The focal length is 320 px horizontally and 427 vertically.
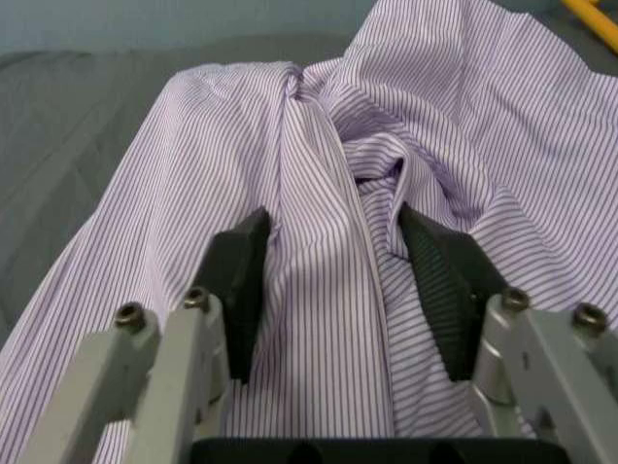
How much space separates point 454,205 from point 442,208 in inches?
0.45

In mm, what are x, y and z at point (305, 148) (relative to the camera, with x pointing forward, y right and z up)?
(168, -2, 33)

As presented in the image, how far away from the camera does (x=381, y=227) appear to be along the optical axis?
0.528 feet

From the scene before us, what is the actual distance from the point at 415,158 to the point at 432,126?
0.026 metres

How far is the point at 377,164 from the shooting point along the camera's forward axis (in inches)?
6.84

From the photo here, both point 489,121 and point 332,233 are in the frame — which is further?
point 489,121

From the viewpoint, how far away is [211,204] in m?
0.166

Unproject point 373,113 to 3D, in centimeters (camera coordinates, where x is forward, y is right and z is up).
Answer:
(18.7, 3.8, 5.3)

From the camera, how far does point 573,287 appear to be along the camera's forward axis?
0.543 feet

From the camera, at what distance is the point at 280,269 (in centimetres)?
13.6

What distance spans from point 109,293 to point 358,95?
0.161 m

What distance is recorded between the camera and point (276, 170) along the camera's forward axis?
0.175m

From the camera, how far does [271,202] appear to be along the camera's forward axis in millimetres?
168

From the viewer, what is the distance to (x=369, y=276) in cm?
13.6

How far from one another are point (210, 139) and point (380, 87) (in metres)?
0.104
